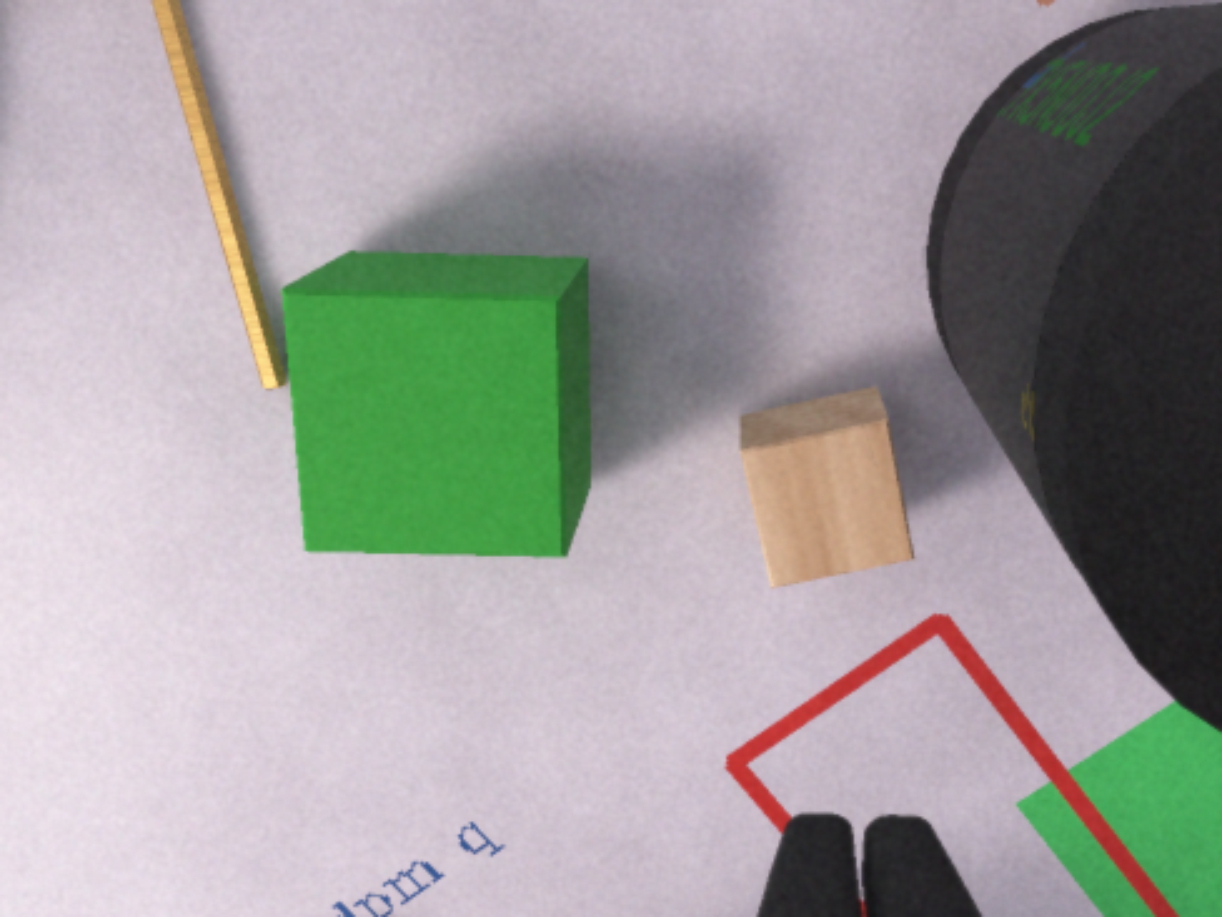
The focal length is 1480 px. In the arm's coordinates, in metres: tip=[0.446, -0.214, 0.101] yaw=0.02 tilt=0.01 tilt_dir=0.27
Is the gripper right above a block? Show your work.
Block: at (825, 487)
Going straight down, the gripper lands at: (820, 578)
Gap right in the image ≈ 0.000 m
Gap up in the image ≈ 0.012 m
Image right, in the arm's axes = (cos(yaw), sin(yaw)) = (cos(0.02), sin(0.02)) = (1.000, 0.020)
Image up, in the arm's axes = (-sin(yaw), cos(yaw)) = (-0.020, 1.000)
Move = gap right × image right + gap up × image up = 0.000 × (1.000, 0.020) + 0.012 × (-0.020, 1.000) = (0.000, 0.012) m
New position = tip + move = (0.446, -0.214) + (0.000, 0.012) = (0.446, -0.202) m
Distance to move = √(0.000² + 0.012²) = 0.012 m
Lined up (within 0.02 m)? 0.012 < 0.02, so yes
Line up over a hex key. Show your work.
Hex key: at (219, 186)
Going straight down, the gripper lands at: (820, 578)
Gap right in the image ≈ -0.074 m
Gap up in the image ≈ 0.043 m
Image right, in the arm's axes = (cos(yaw), sin(yaw)) = (cos(0.02), sin(0.02)) = (1.000, 0.020)
Image up, in the arm's axes = (-sin(yaw), cos(yaw)) = (-0.020, 1.000)
Move = gap right × image right + gap up × image up = -0.074 × (1.000, 0.020) + 0.043 × (-0.020, 1.000) = (-0.075, 0.042) m
New position = tip + move = (0.446, -0.214) + (-0.075, 0.042) = (0.371, -0.172) m
Distance to move = √((-0.075)² + 0.042²) = 0.086 m
Lined up already (within 0.02 m)? 0.086 ≥ 0.02, so no
